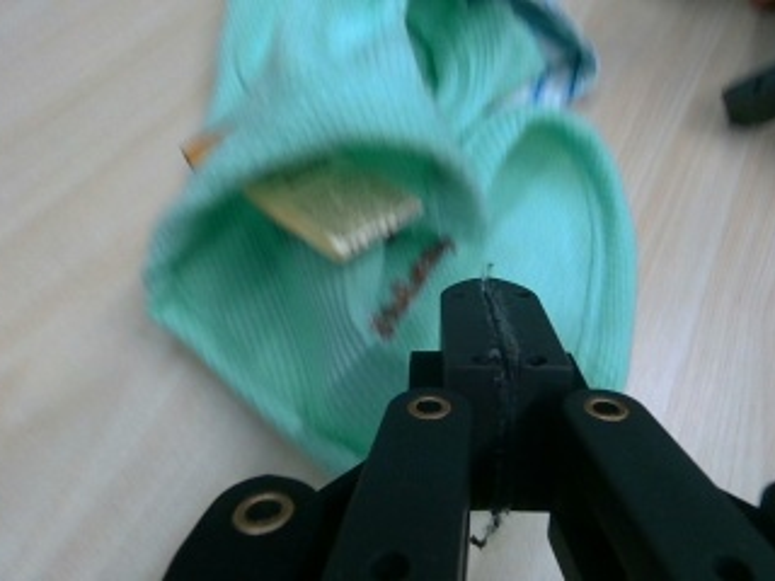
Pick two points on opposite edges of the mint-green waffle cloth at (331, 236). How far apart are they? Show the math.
Real size: about 13.7 cm
Endpoints: (156, 236), (633, 236)
Size in the image = 633 - 156 = 477 px
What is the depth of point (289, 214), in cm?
12.1
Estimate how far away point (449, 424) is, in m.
0.07
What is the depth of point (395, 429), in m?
0.07
